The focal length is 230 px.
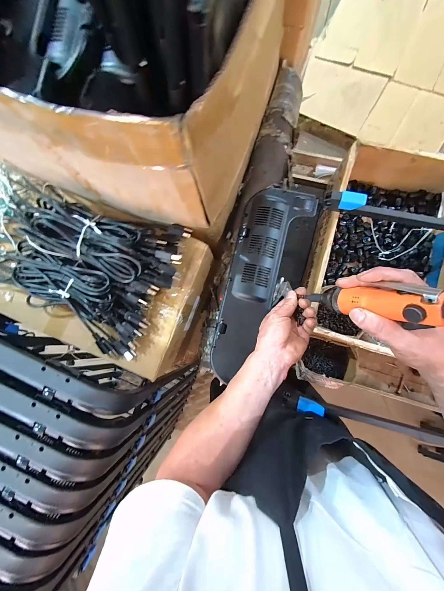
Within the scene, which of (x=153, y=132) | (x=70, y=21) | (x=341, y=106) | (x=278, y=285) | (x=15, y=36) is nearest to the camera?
(x=153, y=132)

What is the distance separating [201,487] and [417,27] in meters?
2.469

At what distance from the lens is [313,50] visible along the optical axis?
140.5 cm

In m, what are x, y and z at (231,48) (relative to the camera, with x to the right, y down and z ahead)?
(0.011, -0.286, 0.264)

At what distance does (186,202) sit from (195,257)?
141mm

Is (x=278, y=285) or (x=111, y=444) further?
(x=278, y=285)

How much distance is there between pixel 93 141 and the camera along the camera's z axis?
299 millimetres

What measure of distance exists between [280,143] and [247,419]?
666 mm

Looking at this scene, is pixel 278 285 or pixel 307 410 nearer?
pixel 307 410

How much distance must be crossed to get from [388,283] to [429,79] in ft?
6.360

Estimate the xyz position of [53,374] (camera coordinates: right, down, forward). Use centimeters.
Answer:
(-29.6, 13.9, 40.0)

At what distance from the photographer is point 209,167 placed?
0.362 m

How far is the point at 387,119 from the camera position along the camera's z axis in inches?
53.61

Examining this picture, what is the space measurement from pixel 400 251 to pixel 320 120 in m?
1.197

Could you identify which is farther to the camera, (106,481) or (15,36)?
(106,481)

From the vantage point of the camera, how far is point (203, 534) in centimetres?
21.4

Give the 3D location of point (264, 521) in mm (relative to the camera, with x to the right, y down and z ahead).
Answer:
(42, 221, 222)

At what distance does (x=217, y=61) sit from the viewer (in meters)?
0.240

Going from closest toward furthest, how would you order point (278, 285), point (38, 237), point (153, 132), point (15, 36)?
point (153, 132) → point (15, 36) → point (38, 237) → point (278, 285)

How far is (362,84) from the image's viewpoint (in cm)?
138.2

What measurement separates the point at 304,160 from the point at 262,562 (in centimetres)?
98.5

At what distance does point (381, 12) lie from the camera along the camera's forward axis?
1.411 metres

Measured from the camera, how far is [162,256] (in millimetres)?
472
